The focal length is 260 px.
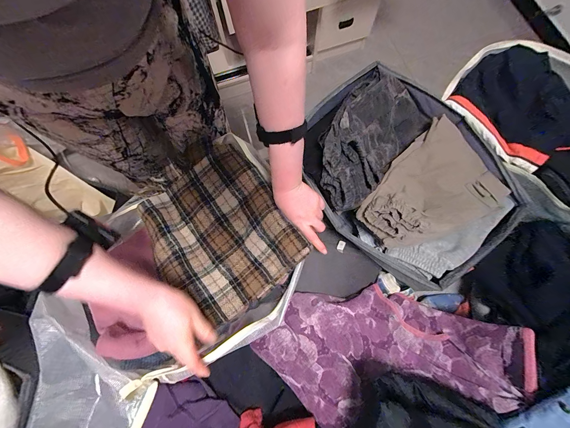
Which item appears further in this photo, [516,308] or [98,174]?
[98,174]

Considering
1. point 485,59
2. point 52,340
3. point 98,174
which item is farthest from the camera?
point 98,174

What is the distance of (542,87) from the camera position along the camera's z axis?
58.5 cm

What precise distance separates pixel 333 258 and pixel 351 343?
0.178m

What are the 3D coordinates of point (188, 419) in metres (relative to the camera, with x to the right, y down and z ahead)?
(-0.178, 0.380, 0.472)

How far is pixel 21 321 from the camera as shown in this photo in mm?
554

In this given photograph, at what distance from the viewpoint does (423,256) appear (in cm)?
49.6

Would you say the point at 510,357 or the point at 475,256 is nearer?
the point at 510,357

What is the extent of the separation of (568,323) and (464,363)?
0.622 feet

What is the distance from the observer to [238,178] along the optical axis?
0.549 m

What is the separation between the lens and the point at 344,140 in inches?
19.50

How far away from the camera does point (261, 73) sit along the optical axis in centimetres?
34.0

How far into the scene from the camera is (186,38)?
48.8cm

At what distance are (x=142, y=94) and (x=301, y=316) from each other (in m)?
0.526

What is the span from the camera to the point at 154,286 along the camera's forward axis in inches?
14.58

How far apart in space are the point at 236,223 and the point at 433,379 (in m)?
0.486

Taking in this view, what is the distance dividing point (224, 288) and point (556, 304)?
623 mm

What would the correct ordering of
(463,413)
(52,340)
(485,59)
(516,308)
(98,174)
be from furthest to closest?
(98,174)
(485,59)
(516,308)
(52,340)
(463,413)

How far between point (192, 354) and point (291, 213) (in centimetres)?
28.3

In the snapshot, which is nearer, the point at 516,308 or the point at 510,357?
the point at 510,357

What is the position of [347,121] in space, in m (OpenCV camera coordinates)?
(0.127, -0.189, 0.521)

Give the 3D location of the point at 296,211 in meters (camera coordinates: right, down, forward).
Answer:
(0.023, -0.005, 0.493)

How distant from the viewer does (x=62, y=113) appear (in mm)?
439
